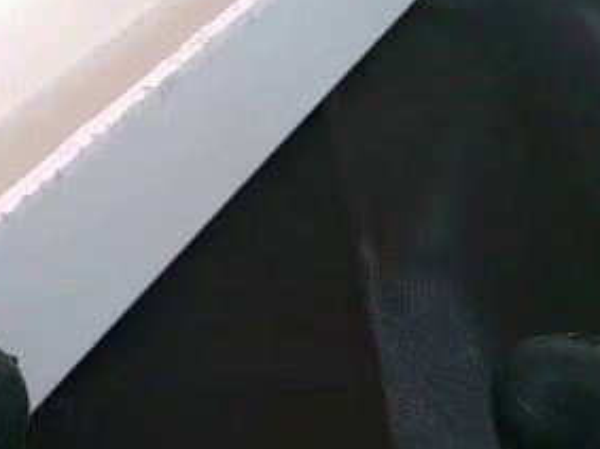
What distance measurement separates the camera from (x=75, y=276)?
10.6 cm

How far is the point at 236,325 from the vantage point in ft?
0.46

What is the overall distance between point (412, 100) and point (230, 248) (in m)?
0.07

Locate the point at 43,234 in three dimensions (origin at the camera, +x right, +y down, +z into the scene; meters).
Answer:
(-0.030, 0.001, 0.098)

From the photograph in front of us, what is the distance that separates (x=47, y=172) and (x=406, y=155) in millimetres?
103

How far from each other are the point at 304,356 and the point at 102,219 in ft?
0.15

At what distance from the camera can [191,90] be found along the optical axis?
0.12m

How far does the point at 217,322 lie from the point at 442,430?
0.04 meters

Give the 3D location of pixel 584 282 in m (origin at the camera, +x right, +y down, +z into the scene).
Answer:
(0.049, 0.011, 0.159)

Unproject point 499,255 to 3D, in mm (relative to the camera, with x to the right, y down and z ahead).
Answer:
(36, 6, 163)

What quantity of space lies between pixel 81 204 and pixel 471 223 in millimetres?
89

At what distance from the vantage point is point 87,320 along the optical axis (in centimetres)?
11.3

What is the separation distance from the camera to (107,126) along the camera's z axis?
101mm

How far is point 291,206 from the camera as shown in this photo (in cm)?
16.4

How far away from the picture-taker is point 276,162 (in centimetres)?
17.2

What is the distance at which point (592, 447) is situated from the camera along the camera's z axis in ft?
0.27

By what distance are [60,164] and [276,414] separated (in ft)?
0.18

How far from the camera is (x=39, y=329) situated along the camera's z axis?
0.10 metres
